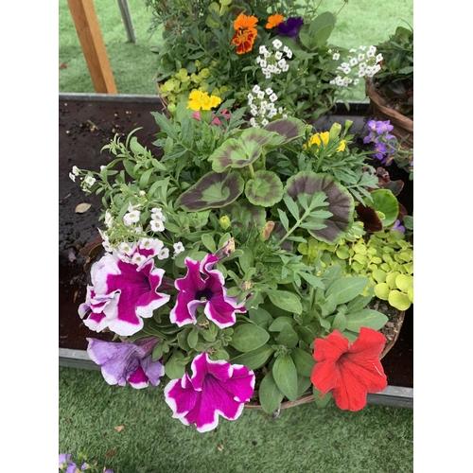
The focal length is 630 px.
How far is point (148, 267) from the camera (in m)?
0.528
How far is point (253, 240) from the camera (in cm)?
56.1
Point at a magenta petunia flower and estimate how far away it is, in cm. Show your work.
Position in the image: (121, 295)
Opposite edges: (84, 321), (161, 269)
Span in the image = sqrt((161 - 84)^2 + (321 - 269)^2) = 93 px
True span ≈ 7.7 cm
Distance = focal length * true span / span in the image = 630 * 7.7 / 93 = 52.2 cm
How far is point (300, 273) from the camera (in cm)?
55.9
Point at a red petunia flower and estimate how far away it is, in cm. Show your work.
Position in the image: (349, 367)
Opposite edges: (335, 402), (366, 327)
Span in the image = sqrt((366 - 335)^2 + (402 - 327)^2) = 81 px
True span ≈ 6.6 cm
Distance = focal length * true span / span in the image = 630 * 6.6 / 81 = 51.3 cm
